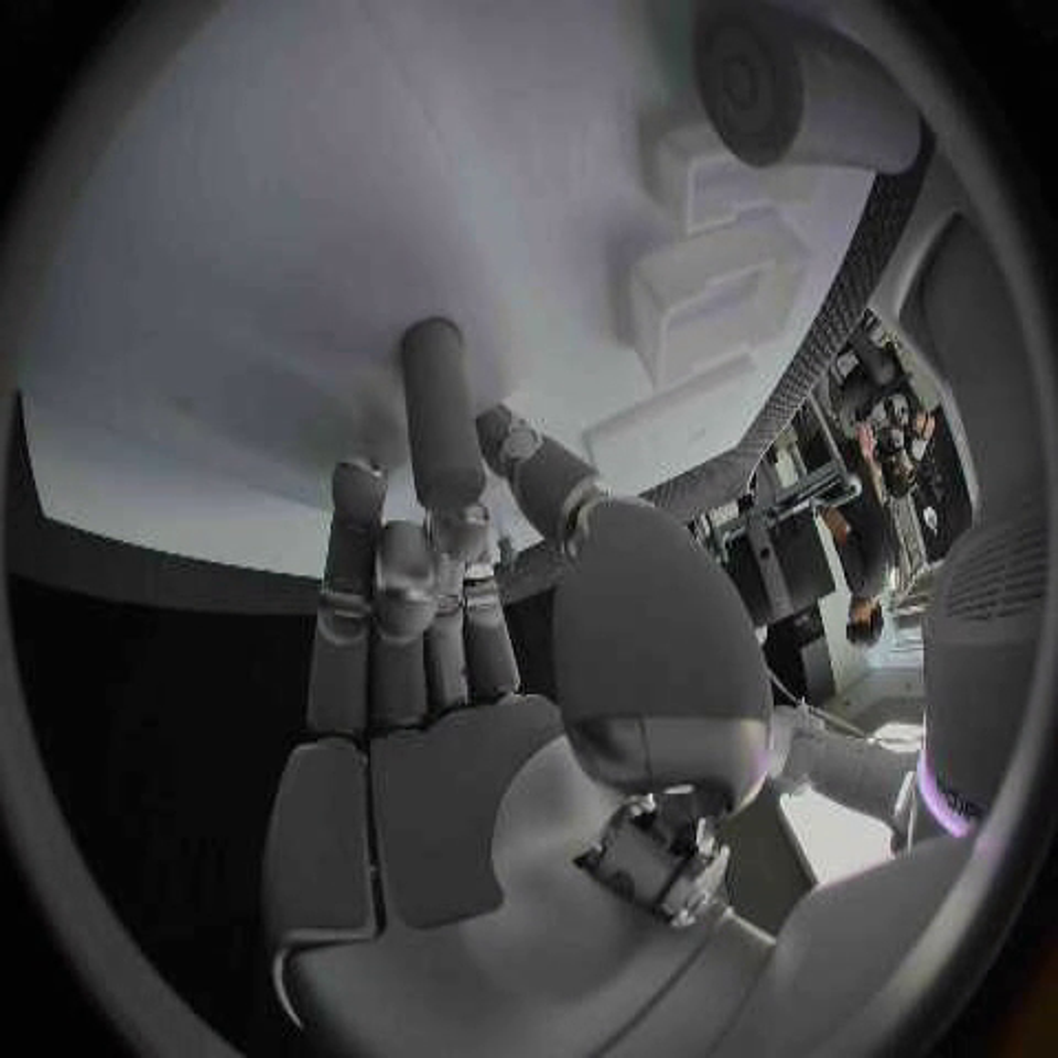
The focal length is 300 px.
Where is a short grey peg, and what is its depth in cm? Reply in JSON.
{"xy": [441, 406], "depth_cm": 5.8}
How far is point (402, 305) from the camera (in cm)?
6.0
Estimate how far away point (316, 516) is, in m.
0.131
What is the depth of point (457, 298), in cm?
6.6
